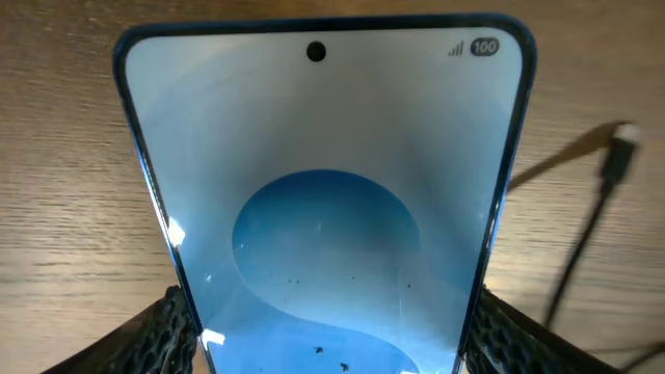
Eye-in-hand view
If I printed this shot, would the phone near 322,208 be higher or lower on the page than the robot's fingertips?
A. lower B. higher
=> B.
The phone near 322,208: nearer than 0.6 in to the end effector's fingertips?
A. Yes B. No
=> B.
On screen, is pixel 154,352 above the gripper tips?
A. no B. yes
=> A.
